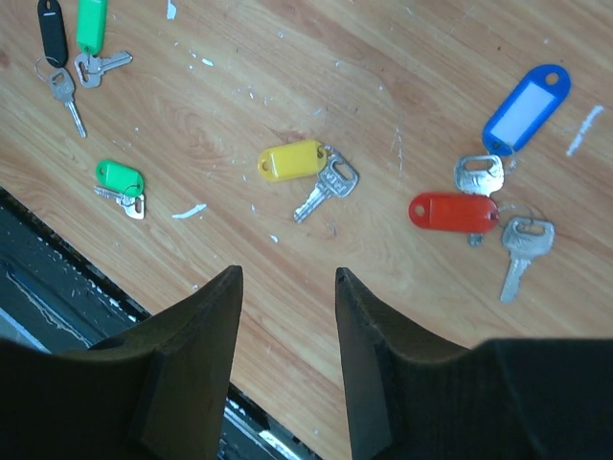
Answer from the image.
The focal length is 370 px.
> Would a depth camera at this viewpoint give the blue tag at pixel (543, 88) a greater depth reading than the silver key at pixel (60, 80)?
no
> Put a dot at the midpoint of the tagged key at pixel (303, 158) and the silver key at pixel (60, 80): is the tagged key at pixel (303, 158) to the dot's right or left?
right
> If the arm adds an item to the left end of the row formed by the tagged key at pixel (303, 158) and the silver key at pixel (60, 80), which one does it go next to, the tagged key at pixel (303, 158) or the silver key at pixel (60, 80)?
the silver key
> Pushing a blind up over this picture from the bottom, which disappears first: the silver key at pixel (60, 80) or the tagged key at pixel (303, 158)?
the tagged key
